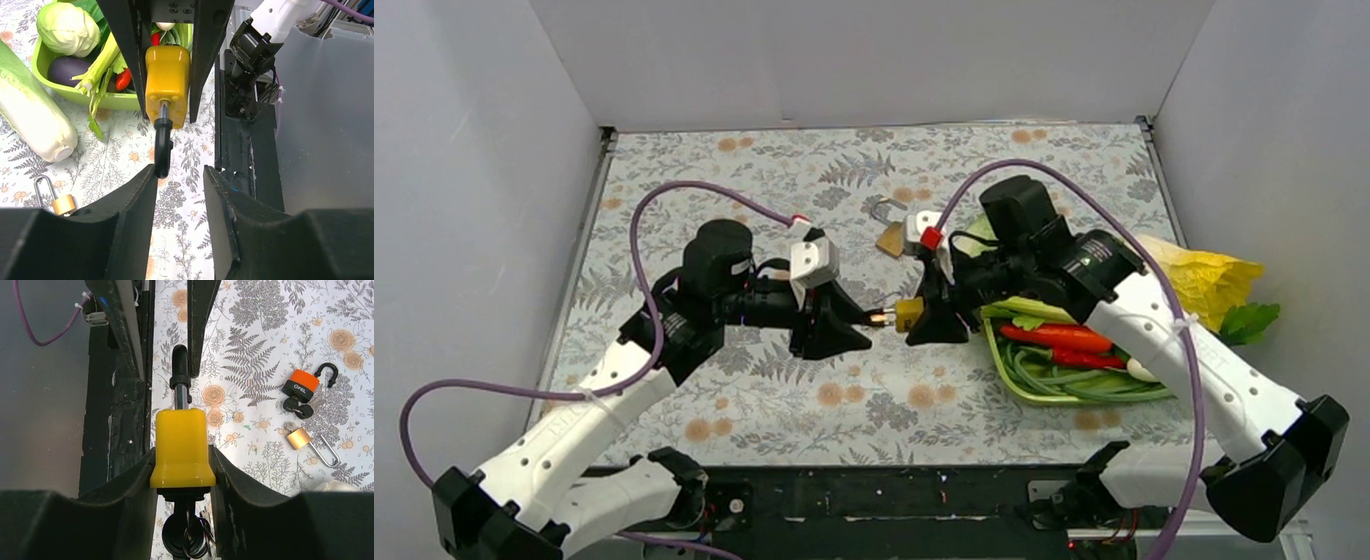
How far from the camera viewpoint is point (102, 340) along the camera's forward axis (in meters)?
0.466

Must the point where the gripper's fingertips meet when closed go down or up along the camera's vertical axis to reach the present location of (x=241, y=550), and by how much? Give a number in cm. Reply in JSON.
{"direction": "down", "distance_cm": 2.0}

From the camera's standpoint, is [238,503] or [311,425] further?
[311,425]

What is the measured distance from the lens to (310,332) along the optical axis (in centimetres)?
39.9

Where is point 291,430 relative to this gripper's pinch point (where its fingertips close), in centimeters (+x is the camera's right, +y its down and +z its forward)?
(16.9, -0.7, 21.7)

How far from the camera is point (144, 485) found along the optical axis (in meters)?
0.092

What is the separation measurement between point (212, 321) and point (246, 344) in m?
0.082

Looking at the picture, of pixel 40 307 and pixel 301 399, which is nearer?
pixel 301 399

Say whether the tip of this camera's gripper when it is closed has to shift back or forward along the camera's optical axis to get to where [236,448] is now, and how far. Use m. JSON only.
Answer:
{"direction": "forward", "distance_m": 0.232}

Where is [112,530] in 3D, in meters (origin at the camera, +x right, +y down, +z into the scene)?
(-0.018, 0.026, 0.055)

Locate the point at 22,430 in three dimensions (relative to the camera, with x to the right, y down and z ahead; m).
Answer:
(-0.331, 0.015, 0.457)

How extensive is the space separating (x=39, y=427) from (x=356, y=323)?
2.013 feet

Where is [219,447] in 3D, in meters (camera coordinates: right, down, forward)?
(0.053, 0.042, 0.386)

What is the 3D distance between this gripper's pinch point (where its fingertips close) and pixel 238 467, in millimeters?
248

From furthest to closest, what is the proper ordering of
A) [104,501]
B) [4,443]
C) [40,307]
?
1. [40,307]
2. [4,443]
3. [104,501]

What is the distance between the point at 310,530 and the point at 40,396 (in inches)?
21.32

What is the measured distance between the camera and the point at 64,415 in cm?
44.7

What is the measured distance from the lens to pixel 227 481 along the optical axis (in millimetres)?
90

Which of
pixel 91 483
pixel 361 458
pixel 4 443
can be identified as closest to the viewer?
pixel 361 458

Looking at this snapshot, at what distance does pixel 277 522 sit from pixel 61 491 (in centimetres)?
46.2

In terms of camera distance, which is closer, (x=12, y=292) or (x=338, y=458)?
(x=338, y=458)

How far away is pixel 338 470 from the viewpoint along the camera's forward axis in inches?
13.79

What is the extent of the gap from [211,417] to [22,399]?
39.3cm

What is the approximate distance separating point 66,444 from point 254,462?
346 millimetres

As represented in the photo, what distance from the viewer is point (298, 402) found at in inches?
14.79

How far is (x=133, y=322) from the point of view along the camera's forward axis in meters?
0.130

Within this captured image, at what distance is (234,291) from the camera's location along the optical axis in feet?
1.439
